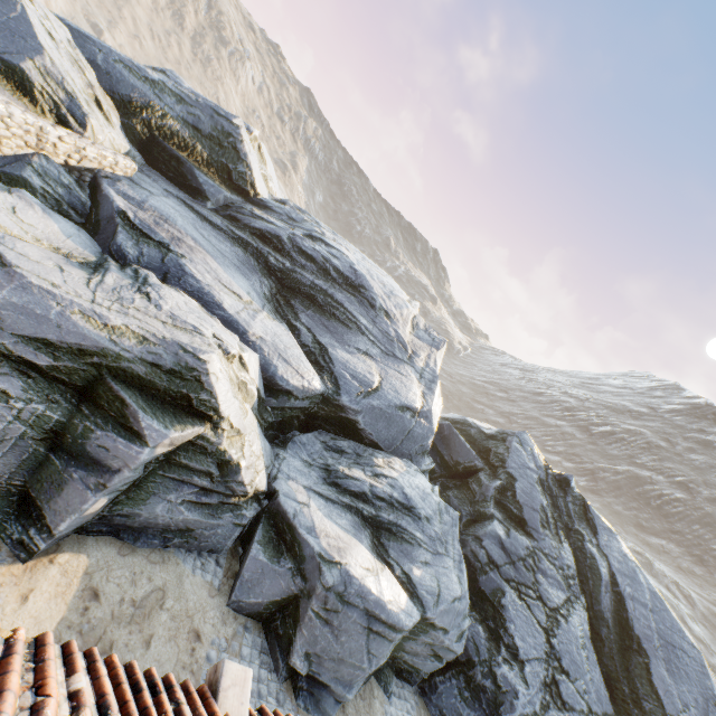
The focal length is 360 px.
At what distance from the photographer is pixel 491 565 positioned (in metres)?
12.2

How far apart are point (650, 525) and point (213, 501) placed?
3170 inches

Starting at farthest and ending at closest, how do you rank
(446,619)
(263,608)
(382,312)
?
(382,312), (446,619), (263,608)

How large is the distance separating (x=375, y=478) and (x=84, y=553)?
7247mm

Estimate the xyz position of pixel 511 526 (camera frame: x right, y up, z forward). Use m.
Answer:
(5.98, -6.55, 13.92)

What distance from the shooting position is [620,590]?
540 inches

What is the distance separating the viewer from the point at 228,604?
293 inches

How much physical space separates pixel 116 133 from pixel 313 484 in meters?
13.5

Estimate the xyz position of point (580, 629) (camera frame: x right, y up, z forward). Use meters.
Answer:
(7.37, -9.00, 11.88)

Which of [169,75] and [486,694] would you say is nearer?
[486,694]

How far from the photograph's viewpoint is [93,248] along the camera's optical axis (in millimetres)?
9117

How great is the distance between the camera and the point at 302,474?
10000 millimetres

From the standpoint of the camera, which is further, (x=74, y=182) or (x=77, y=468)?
(x=74, y=182)

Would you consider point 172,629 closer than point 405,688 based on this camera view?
Yes

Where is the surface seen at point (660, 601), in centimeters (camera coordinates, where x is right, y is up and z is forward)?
(1198, -963, 1417)

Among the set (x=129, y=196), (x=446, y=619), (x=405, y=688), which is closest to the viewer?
(x=446, y=619)

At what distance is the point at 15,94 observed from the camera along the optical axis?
9.28 metres

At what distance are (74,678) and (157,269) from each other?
9051 mm

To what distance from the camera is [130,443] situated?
18.2 ft

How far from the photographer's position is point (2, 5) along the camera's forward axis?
9391 mm

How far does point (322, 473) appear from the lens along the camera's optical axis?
10516mm

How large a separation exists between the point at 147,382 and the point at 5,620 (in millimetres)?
3591

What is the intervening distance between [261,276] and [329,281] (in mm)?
3137
